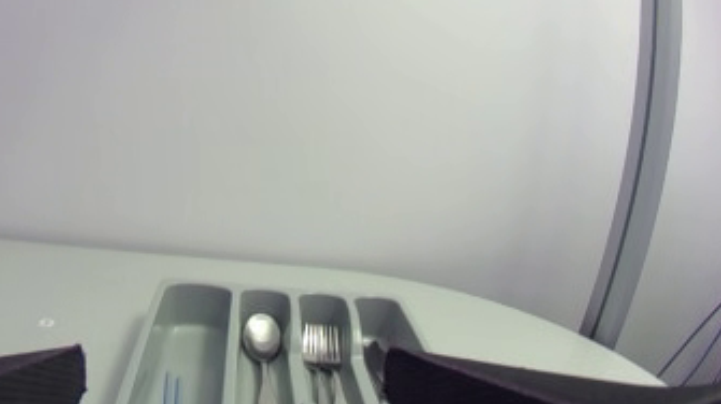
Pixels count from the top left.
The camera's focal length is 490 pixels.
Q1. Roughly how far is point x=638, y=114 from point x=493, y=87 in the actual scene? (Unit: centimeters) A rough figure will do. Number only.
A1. 26

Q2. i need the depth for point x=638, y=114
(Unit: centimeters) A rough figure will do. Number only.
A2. 64

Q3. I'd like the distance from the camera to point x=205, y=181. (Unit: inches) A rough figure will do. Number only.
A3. 29

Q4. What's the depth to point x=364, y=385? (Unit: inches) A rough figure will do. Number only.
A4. 18

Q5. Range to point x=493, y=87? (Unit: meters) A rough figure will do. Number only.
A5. 0.81

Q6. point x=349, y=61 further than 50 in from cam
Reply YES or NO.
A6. NO

